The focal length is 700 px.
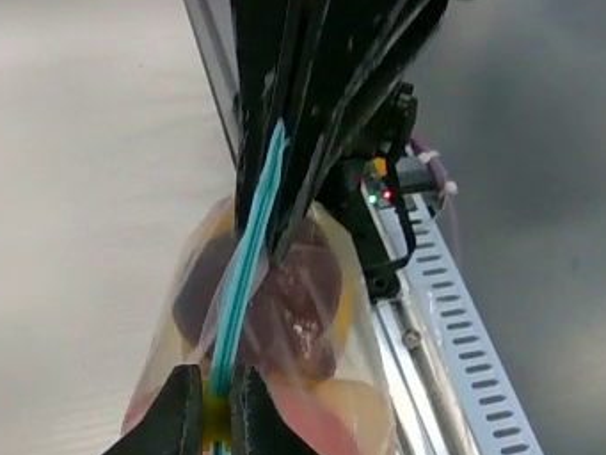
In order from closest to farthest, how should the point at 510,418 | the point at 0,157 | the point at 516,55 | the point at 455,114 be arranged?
the point at 510,418 → the point at 0,157 → the point at 455,114 → the point at 516,55

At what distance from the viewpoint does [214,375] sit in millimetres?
136

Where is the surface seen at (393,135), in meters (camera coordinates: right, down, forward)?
(0.050, -0.051, 0.411)

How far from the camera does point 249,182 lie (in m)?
0.153

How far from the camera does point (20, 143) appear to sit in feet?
1.623

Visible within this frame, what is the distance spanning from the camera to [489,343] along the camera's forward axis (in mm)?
470

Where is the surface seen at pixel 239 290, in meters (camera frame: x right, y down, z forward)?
(-0.013, 0.013, 0.143)

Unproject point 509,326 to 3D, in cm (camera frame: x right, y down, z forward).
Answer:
(13.7, 6.7, 48.2)

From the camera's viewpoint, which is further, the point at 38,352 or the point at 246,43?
the point at 38,352

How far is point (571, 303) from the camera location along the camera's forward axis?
19.79 inches

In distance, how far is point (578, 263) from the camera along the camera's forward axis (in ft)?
1.722

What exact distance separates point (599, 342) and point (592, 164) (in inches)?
6.48

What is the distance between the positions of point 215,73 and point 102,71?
3.60 inches

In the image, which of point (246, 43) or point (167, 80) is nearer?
point (246, 43)

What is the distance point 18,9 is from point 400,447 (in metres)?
0.466

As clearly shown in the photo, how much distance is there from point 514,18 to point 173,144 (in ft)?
1.174

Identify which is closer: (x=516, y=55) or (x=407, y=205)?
(x=407, y=205)

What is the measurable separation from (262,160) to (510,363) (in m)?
0.360

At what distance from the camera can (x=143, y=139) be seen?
51.9 centimetres

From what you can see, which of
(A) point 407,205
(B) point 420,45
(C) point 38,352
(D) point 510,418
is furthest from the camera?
(A) point 407,205

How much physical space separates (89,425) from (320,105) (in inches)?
11.95

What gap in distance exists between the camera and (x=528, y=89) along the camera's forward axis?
63.0cm

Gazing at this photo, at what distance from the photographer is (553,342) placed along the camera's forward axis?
1.576ft
